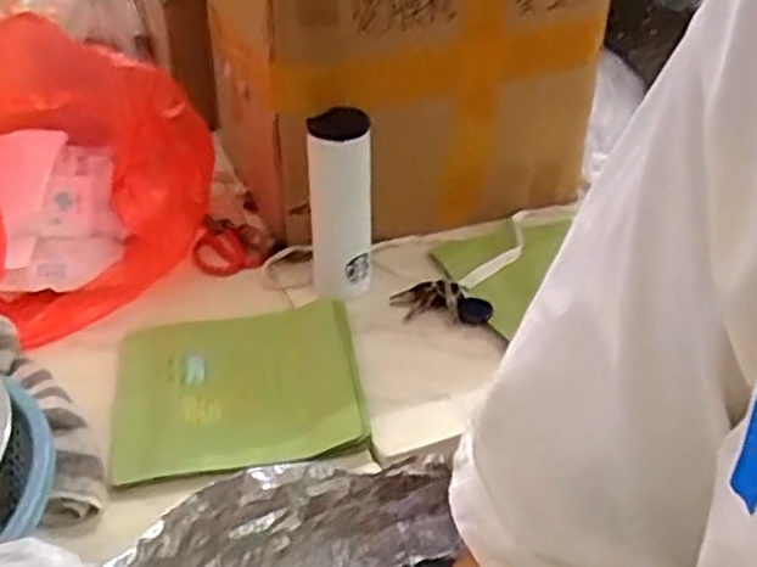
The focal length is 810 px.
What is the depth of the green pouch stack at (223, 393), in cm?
83.4
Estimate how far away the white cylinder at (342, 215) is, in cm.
92.2
